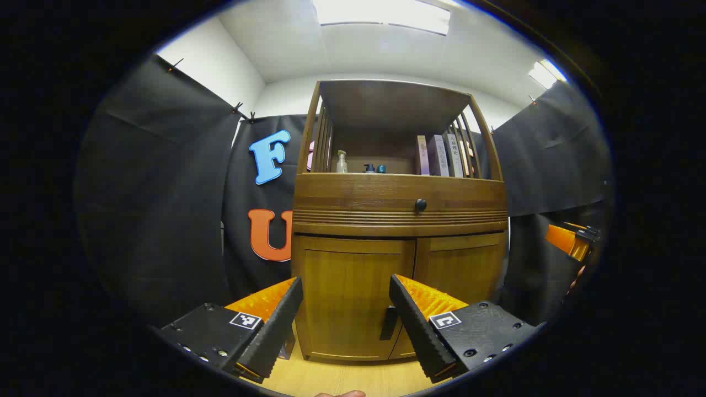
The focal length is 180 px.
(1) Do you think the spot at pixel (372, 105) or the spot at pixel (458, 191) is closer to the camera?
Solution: the spot at pixel (458, 191)
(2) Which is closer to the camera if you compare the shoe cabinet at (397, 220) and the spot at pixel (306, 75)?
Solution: the shoe cabinet at (397, 220)
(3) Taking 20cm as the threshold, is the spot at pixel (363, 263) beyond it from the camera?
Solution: yes
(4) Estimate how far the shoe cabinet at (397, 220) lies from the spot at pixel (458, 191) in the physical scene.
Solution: about 16.7cm
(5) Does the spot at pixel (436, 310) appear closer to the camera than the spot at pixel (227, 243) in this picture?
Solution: yes
